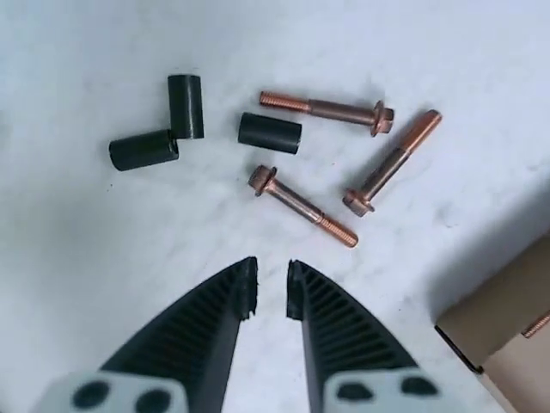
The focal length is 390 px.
Q: Estimate depth: the point at (376,15). [centimeters] Use a full sentence.
A: The z-distance from the camera to the point at (376,15) is 20.9 cm.
Q: What's the camera depth reading for the point at (392,324), in centimeters? Use a full sentence.
A: From the viewpoint of this photo, the point at (392,324) is 24.3 cm away.
Q: Estimate the camera's range to the point at (247,79). [centimeters] Use a full sentence.
A: The camera depth at the point at (247,79) is 21.4 cm.
